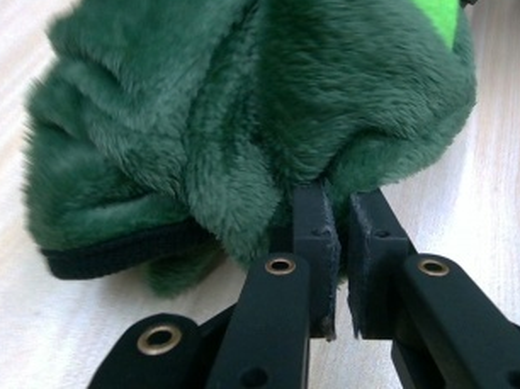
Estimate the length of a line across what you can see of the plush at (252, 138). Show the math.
True span: about 10.6 cm
Opposite edges: (28, 138), (452, 138)
Span in the image = 452 - 28 = 424 px
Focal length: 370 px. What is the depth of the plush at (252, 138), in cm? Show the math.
Distance = focal length * true span / span in the image = 370 * 10.6 / 424 = 9.2 cm
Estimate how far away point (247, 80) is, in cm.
8.9
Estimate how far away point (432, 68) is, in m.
0.09
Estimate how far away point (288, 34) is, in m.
0.09
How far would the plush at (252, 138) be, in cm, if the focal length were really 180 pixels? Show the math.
Distance = focal length * true span / span in the image = 180 * 10.6 / 424 = 4.5 cm
